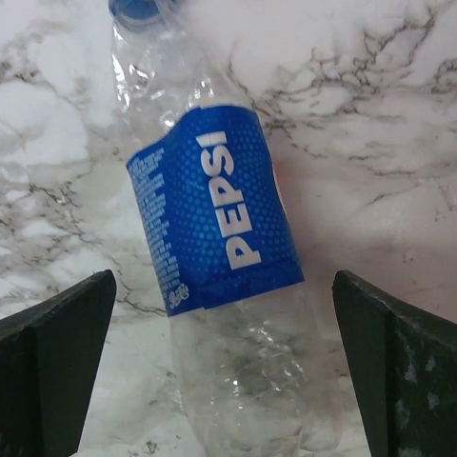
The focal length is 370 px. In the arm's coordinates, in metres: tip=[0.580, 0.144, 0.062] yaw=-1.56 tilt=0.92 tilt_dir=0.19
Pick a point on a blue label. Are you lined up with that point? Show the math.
Blue label: pixel (218, 233)
Going straight down, the gripper lands at: (222, 280)
Offset right in the image: about 0.001 m
Offset up in the image: about 0.018 m
Image right, in the arm's axes = (cos(yaw), sin(yaw)) = (cos(-1.56), sin(-1.56)) = (0.011, -1.000)
Image up, in the arm's axes = (-sin(yaw), cos(yaw)) = (1.000, 0.011)
Move = offset right * image right + offset up * image up = 0.001 * (0.011, -1.000) + 0.018 * (1.000, 0.011) = (0.018, -0.001) m
Target = tip + move = (0.580, 0.144) + (0.018, -0.001) = (0.598, 0.143) m
Distance to move = sqrt(0.018^2 + (-0.001)^2) = 0.018 m
Lined up (within 0.02 m)? 0.018 < 0.02, so yes
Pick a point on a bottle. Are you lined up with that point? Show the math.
Bottle: pixel (258, 399)
Going straight down, the gripper lands at: (222, 280)
Offset right in the image: about 0.005 m
Offset up in the image: about -0.065 m
Image right, in the arm's axes = (cos(yaw), sin(yaw)) = (cos(-1.56), sin(-1.56)) = (0.011, -1.000)
Image up, in the arm's axes = (-sin(yaw), cos(yaw)) = (1.000, 0.011)
Move = offset right * image right + offset up * image up = 0.005 * (0.011, -1.000) + (-0.065) * (1.000, 0.011) = (-0.065, -0.006) m
Target = tip + move = (0.580, 0.144) + (-0.065, -0.006) = (0.515, 0.138) m
Distance to move = sqrt((-0.065)^2 + (-0.006)^2) = 0.065 m
Lined up (within 0.02 m)? 0.065 >= 0.02, so no
